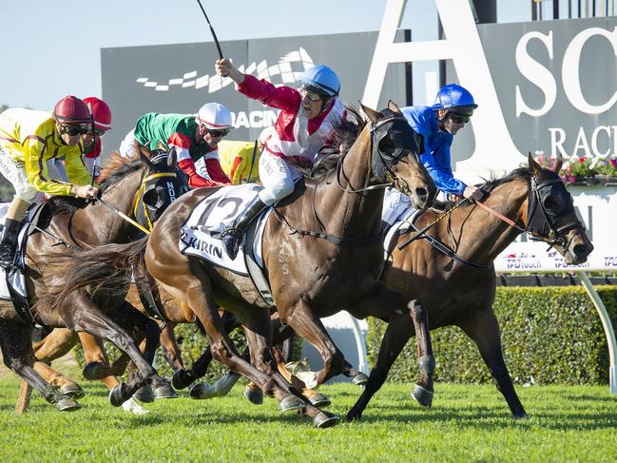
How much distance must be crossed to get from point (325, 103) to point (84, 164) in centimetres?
335

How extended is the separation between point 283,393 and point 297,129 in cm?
166

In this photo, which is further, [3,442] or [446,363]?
[446,363]

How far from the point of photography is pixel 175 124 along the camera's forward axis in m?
16.0

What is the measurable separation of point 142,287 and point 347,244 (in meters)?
3.65

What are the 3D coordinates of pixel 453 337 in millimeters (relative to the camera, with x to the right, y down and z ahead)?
(1481, 1084, 19812)

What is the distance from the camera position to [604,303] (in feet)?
63.8

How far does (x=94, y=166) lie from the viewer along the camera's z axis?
14.9 meters

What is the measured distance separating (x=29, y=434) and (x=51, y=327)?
2.07 metres

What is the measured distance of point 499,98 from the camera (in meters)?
26.1

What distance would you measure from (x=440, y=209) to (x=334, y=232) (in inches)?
112

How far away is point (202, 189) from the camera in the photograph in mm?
13156

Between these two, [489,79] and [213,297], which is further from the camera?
[489,79]

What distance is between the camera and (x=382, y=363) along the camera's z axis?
12.4 meters

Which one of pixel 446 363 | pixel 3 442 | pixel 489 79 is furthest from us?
pixel 489 79

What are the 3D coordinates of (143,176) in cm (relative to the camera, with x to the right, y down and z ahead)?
(-116, -39, 1367)

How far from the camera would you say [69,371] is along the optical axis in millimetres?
22531

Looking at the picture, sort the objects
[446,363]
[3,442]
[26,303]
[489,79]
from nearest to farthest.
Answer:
[3,442], [26,303], [446,363], [489,79]

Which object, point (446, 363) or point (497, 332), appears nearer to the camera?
point (497, 332)

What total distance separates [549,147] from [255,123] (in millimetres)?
4882

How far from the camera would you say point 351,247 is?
35.0 feet

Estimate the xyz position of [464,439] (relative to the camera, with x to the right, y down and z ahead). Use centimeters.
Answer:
(82, 109, 1021)

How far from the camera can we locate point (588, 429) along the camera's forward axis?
36.2ft
